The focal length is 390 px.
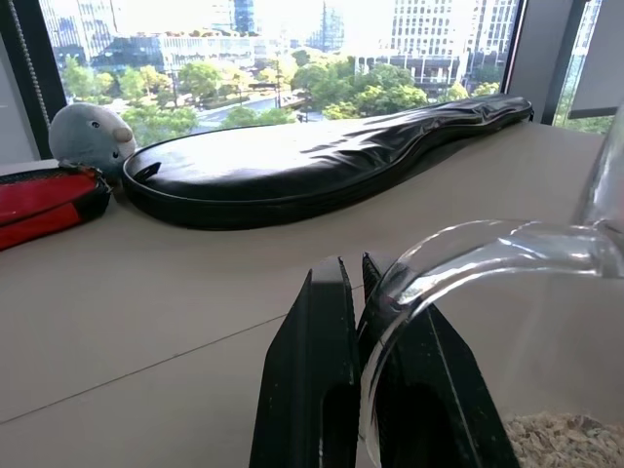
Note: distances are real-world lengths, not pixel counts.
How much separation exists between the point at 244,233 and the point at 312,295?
19.8 centimetres

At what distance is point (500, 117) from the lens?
53.8 centimetres

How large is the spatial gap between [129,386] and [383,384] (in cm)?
12.0

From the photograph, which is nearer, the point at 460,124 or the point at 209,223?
the point at 209,223

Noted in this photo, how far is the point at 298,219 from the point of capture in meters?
0.282

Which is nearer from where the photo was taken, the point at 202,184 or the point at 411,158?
the point at 202,184

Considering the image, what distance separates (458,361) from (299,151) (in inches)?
12.12

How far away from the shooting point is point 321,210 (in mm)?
291

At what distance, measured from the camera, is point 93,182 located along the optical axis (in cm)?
29.1

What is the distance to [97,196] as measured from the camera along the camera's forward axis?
11.07 inches

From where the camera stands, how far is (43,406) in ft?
0.450

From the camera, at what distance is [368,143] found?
357 mm

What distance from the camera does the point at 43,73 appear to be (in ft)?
1.895

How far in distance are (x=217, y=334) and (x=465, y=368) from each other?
13.2 cm

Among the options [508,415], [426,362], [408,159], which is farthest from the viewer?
[408,159]

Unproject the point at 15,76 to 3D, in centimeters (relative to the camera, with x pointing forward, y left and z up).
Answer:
(56.2, 45.5, 23.9)

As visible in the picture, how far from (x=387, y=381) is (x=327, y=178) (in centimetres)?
24.8

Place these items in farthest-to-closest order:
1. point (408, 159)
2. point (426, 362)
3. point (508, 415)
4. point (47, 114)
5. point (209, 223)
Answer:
point (47, 114) > point (408, 159) > point (209, 223) > point (508, 415) > point (426, 362)

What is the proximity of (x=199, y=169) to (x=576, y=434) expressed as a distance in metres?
0.283

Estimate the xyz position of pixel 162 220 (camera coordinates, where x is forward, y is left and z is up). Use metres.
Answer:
(0.283, 0.117, 0.011)

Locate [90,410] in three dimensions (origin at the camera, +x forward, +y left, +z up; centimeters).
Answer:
(13.6, 8.3, -6.3)

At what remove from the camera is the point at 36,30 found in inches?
22.09
